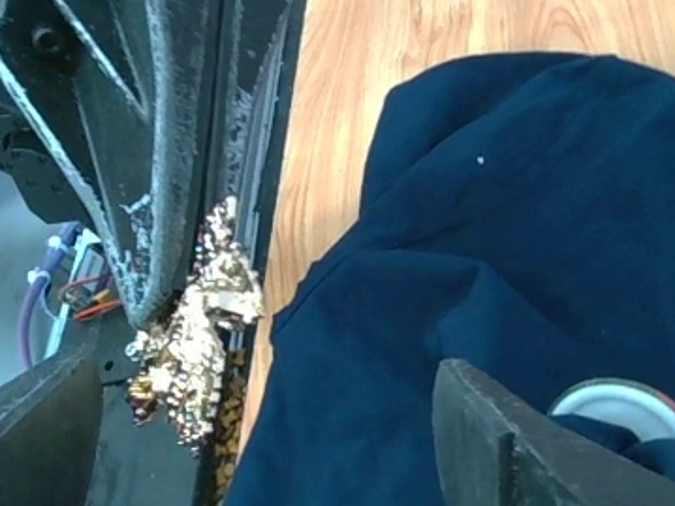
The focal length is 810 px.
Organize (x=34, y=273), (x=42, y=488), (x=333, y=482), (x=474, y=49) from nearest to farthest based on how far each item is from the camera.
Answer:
1. (x=42, y=488)
2. (x=333, y=482)
3. (x=474, y=49)
4. (x=34, y=273)

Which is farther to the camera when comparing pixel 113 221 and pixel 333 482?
pixel 333 482

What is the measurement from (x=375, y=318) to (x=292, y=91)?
0.210 m

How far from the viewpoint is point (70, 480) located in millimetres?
126

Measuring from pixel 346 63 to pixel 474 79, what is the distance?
12.4 centimetres

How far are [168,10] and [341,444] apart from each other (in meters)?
0.242

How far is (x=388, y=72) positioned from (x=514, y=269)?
17.5cm

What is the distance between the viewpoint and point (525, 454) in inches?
3.68

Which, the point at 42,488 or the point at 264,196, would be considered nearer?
the point at 42,488

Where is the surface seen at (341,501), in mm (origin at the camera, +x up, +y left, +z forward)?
(-102, -1, 329)

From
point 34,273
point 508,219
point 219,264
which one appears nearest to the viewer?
point 219,264

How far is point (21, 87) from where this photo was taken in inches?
6.53

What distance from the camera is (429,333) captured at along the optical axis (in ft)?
1.110

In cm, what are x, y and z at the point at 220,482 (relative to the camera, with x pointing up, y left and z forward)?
(-11.0, 5.6, 38.4)

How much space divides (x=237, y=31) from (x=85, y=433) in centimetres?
7.5

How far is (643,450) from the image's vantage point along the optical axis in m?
0.200

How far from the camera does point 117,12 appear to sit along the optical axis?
0.160m

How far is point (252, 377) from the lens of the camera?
0.397 m

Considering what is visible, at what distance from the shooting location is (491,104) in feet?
1.288

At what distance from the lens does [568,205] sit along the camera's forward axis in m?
0.359

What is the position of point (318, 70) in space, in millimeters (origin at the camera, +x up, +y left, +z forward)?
(114, 12, 510)

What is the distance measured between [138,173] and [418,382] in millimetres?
217

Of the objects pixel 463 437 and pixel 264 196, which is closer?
pixel 463 437
